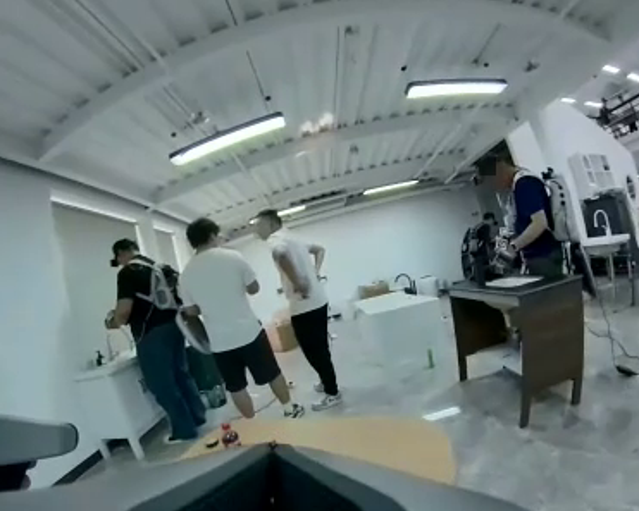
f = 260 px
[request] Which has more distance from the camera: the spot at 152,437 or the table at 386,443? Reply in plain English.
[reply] Given the table at 386,443 and the spot at 152,437, the farther one from the lens is the spot at 152,437.
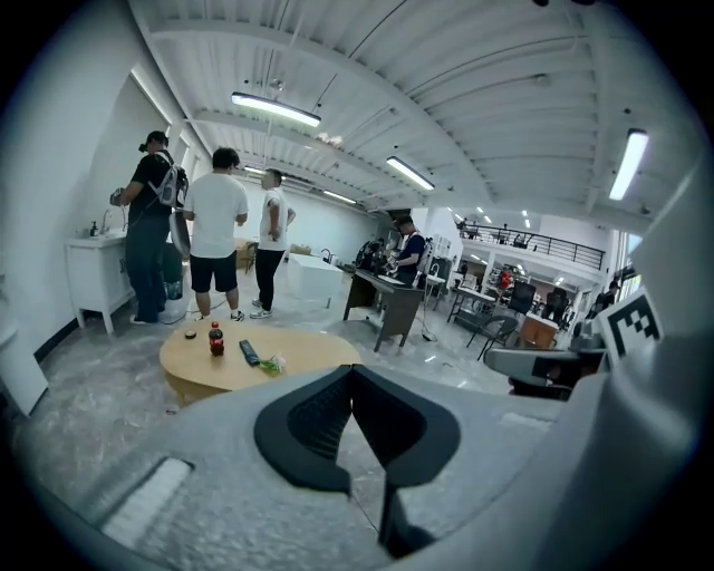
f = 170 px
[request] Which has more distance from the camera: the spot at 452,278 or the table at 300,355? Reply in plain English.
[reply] Given the table at 300,355 and the spot at 452,278, the farther one from the lens is the spot at 452,278.
